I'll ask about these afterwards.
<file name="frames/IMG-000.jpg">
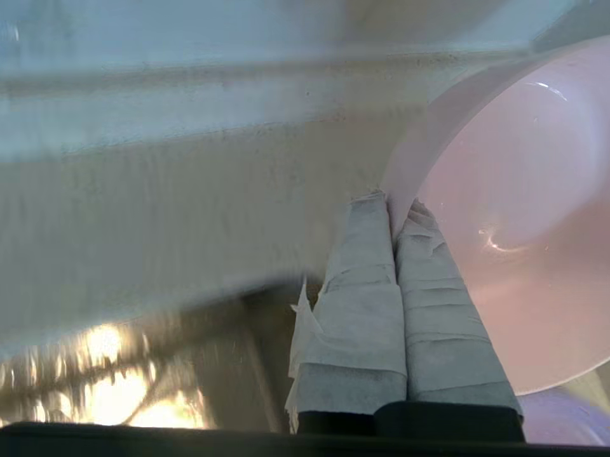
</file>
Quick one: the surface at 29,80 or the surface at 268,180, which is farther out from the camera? the surface at 268,180
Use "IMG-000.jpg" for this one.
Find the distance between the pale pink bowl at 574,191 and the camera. approx. 173 mm
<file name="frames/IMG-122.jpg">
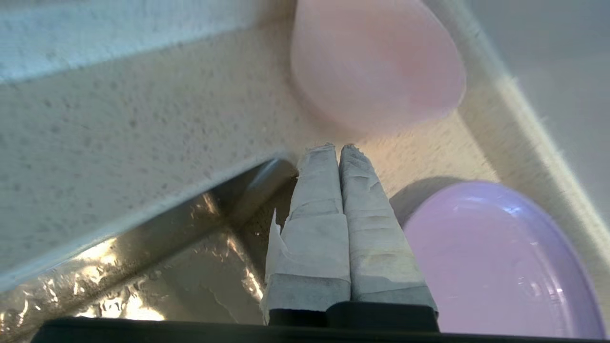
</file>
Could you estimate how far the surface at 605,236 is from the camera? approx. 252 mm
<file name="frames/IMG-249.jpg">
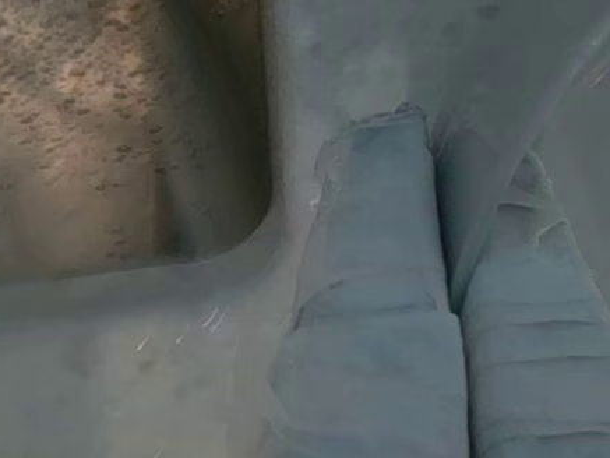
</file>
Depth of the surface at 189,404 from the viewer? approx. 176 mm
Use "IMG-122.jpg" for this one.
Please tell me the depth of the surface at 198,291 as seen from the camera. approx. 374 mm
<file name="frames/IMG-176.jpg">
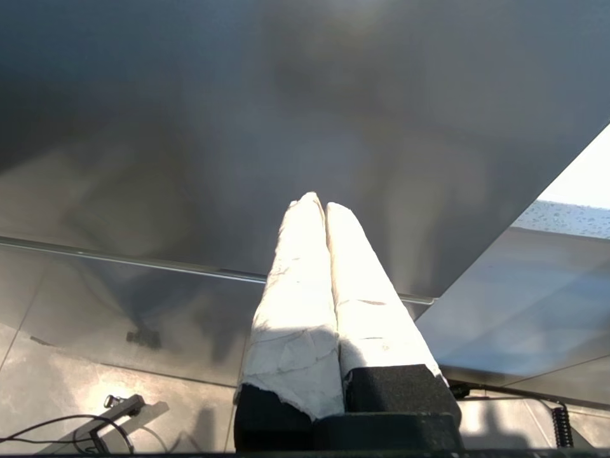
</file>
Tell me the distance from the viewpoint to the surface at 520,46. approx. 149 mm
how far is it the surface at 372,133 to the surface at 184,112 approx. 88 mm
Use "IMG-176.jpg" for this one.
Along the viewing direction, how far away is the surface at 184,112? approx. 191 mm
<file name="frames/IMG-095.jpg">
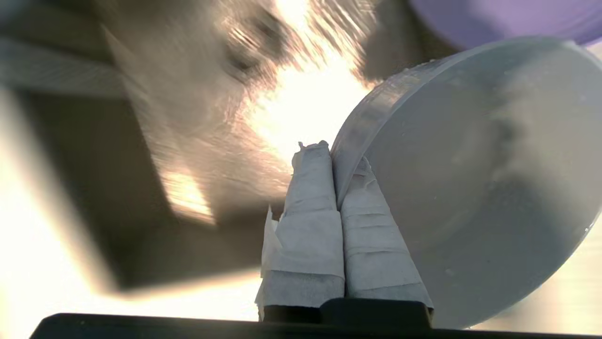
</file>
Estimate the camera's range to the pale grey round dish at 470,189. approx. 174 mm
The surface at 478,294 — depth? approx. 161 mm
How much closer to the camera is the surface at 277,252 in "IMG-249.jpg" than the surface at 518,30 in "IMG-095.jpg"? 68 mm
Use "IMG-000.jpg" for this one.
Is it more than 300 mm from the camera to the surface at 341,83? no
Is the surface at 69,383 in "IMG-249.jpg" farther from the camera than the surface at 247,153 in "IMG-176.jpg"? no
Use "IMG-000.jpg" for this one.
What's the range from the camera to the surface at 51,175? approx. 217 mm
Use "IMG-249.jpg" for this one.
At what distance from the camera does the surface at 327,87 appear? approx. 158 mm
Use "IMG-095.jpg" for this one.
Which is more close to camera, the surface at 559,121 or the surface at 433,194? the surface at 559,121
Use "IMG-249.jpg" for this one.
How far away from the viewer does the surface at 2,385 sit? approx. 168 mm
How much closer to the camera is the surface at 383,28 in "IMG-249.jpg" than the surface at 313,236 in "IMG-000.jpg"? 93 mm
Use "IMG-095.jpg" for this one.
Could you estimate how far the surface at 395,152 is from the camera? approx. 159 mm
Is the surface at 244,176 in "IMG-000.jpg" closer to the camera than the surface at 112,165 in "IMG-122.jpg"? no
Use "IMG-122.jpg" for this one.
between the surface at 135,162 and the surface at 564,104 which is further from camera the surface at 564,104
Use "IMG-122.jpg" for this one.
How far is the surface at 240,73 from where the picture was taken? approx. 211 mm
